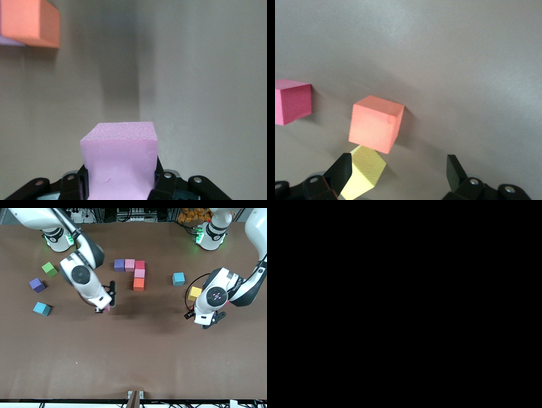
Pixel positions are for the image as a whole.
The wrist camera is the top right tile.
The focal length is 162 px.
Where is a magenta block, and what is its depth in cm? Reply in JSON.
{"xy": [291, 102], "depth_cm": 26.1}
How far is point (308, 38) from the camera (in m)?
0.273
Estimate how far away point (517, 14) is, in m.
0.211
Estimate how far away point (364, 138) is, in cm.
23.3
